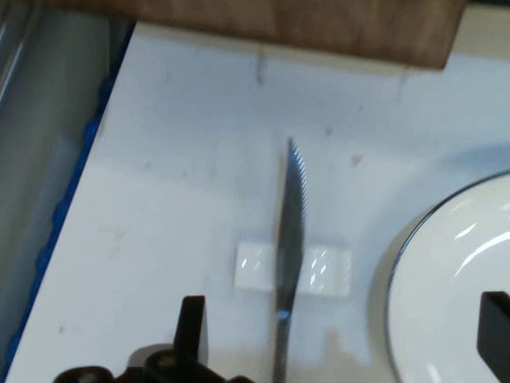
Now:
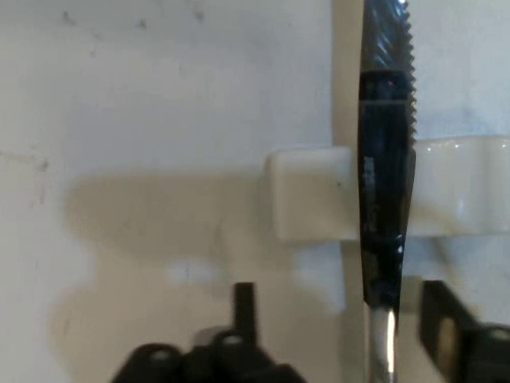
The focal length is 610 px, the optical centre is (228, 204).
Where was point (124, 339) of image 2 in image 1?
[145, 335]
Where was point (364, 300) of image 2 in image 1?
[275, 327]
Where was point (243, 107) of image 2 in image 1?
[228, 219]
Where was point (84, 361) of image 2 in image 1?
[121, 344]
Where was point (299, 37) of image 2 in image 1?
[261, 189]
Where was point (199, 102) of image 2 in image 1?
[207, 214]
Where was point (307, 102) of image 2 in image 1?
[261, 221]
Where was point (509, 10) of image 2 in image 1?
[366, 190]
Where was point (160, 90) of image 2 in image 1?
[188, 205]
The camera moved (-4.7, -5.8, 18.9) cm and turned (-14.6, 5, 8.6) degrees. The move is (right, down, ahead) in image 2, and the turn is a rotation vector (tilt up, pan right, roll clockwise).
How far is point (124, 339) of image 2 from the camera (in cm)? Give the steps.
Same point in image 1: (145, 335)
Lens distortion: small
With the camera's turn undone = (145, 335) rotated by (14.6, -5, -8.6) degrees = (101, 194)
Disparity in y = 194 − 339 = -145 px
Pixels from centre = 194 − 204 = -10 px
Depth = (focal length × move down − pixels from centre × move ahead) / disparity = (610 × (-5.8) − (-10) × 18.9) / (-145) = (-3538 − (-189)) / (-145) = -3349 / (-145) = 23.1 cm
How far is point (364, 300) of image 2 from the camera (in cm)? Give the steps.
Same point in image 1: (275, 327)
Lens distortion: small
With the camera's turn undone = (275, 327) rotated by (14.6, -5, -8.6) degrees = (227, 166)
Disparity in x = 227 − 364 = -137 px
Pixels from centre = 227 − 228 = -1 px
Depth = (focal length × move right − pixels from centre × move ahead) / disparity = (610 × (-4.7) − (-1) × 18.9) / (-137) = (-2867 − (-18.9)) / (-137) = -2848.1 / (-137) = 20.8 cm
